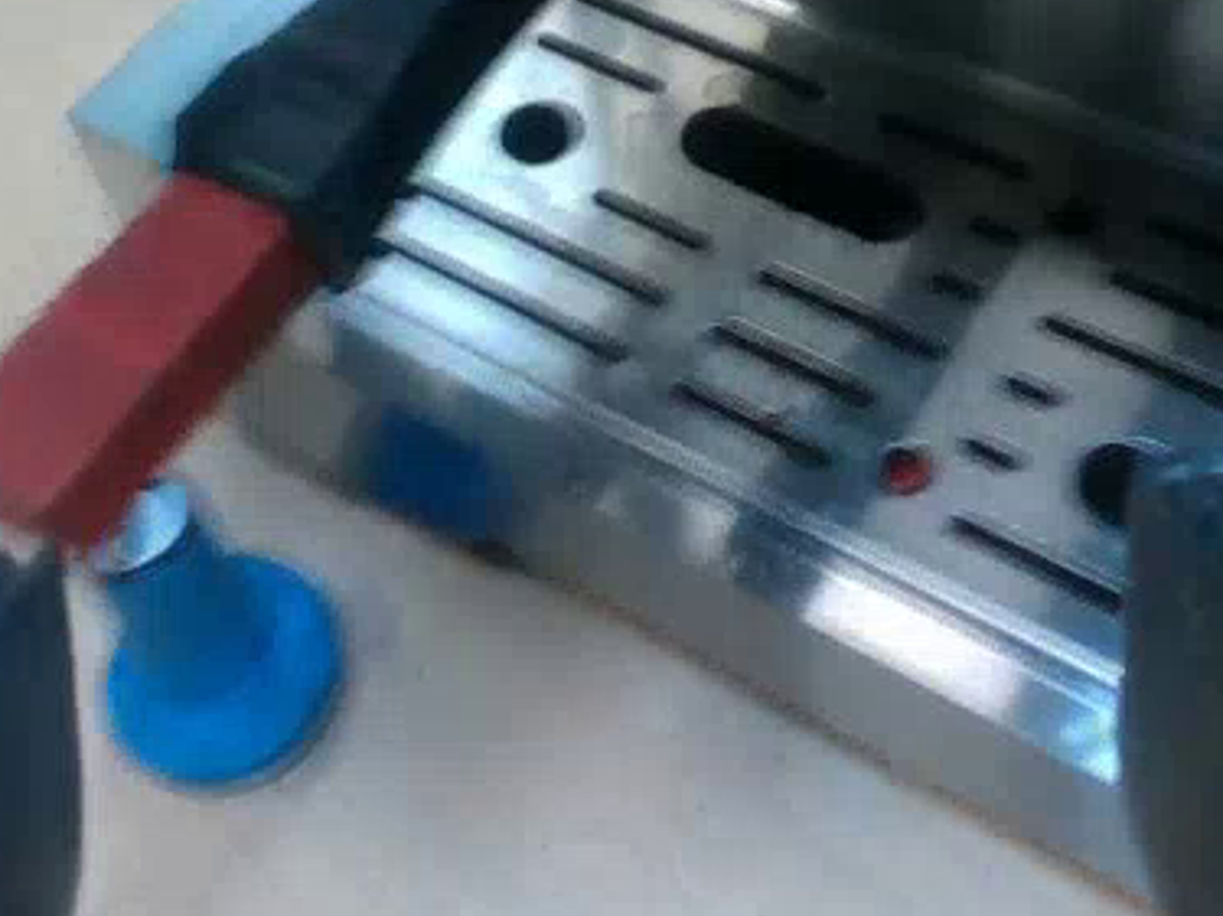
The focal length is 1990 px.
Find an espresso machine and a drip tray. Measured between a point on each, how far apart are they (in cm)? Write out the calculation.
Espresso machine: at (1041, 141), depth ~ 41.4 cm
Drip tray: at (790, 337), depth ~ 39.3 cm
Difference across the image ~ 6.7 cm
Depth difference = 41.4 - 39.3 = 2.1 cm
Straight-line distance = sqrt(difference across the image**2 + depth difference**2) = sqrt(6.7**2 + 2.1**2) = 7.0 cm
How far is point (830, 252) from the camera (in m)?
0.41
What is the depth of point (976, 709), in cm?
34.3
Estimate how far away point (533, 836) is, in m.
0.40
